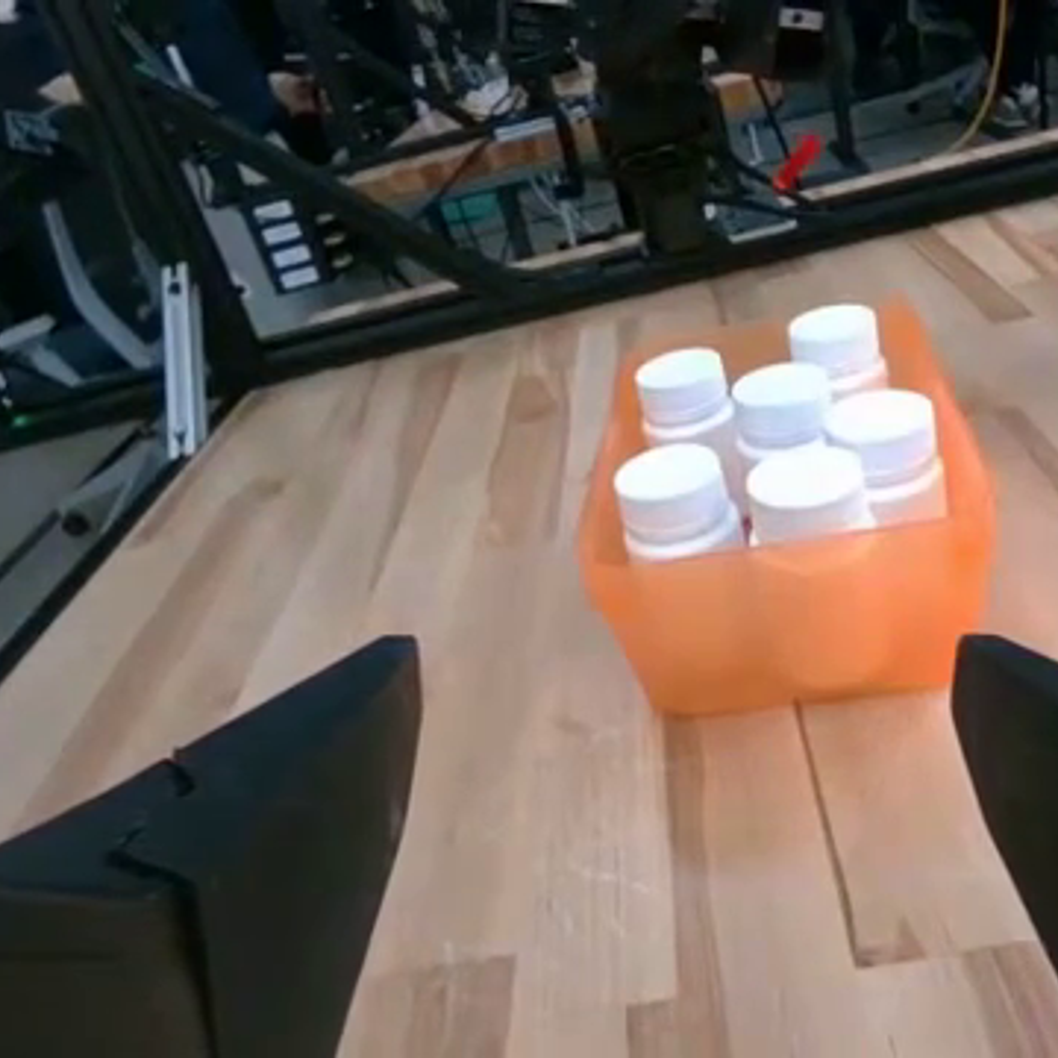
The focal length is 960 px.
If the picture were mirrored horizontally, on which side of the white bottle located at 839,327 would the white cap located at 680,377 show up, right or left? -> Right
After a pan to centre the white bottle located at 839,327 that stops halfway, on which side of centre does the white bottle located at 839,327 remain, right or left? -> Right
